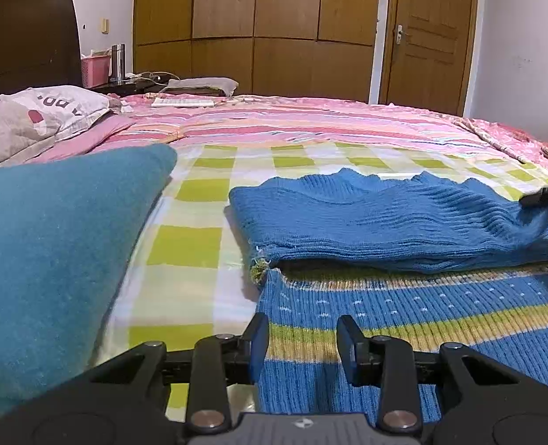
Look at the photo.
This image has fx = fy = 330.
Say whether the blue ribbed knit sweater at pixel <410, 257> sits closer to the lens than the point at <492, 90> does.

Yes.

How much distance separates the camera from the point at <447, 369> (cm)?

The camera is 7.4cm from the point at <447, 369>.

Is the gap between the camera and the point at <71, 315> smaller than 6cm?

No.

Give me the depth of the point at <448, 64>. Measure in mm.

It's about 2478mm away.

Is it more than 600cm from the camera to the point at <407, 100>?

No.

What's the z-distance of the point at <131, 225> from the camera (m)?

The camera is 0.232m from the point at <131, 225>.

